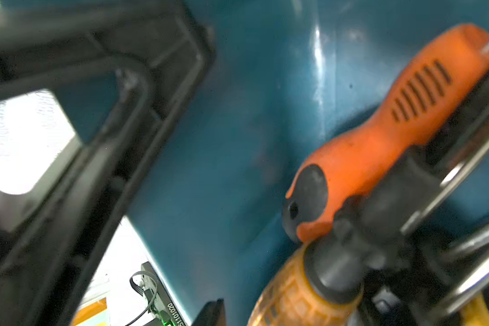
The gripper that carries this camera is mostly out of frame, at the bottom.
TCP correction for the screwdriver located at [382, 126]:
right: 0.02m / up: 0.06m
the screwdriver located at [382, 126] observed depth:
0.08m
